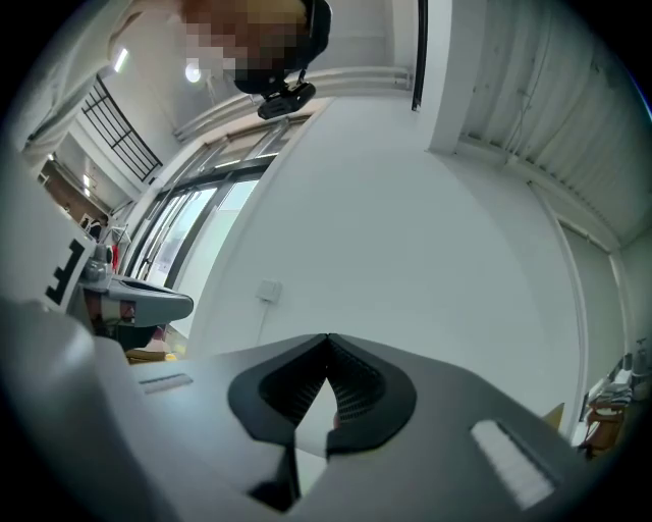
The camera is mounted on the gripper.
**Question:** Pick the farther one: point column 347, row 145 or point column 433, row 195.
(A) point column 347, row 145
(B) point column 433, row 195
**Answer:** A

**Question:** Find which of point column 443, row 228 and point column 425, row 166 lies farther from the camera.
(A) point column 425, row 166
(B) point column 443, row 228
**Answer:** A

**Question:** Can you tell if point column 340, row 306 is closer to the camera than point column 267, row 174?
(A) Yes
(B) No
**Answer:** A

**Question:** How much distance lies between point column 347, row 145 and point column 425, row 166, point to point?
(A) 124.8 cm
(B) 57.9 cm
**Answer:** B

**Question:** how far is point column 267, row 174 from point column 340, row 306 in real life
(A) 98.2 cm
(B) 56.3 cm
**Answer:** A

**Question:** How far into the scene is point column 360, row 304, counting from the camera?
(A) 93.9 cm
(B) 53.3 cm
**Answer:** B

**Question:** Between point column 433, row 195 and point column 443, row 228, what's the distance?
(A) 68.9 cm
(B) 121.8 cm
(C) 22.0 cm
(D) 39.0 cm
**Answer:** C

